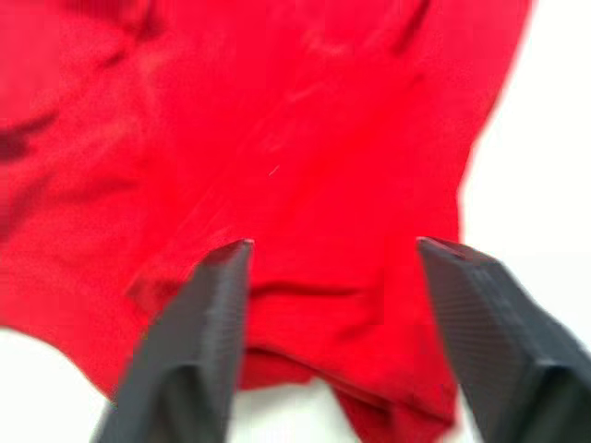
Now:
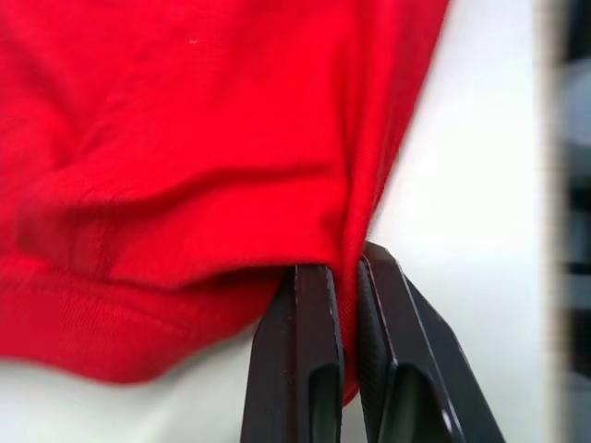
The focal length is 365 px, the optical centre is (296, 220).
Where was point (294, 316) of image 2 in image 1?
on the gripper
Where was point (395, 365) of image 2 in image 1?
on the gripper
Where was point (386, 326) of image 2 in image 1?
on the gripper
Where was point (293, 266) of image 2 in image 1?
on the gripper
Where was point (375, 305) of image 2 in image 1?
on the gripper
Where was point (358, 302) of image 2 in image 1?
on the gripper
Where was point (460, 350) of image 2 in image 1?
on the gripper
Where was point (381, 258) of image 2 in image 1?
on the gripper
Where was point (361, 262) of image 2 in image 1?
on the gripper
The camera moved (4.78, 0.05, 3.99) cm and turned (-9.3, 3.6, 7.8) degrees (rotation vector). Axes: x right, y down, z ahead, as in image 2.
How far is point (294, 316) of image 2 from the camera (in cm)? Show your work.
Same point in image 1: it moves with the camera, so can't triangulate
Estimated depth: about 6.5 cm
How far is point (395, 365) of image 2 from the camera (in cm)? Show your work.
Same point in image 1: it moves with the camera, so can't triangulate
Estimated depth: about 5.8 cm
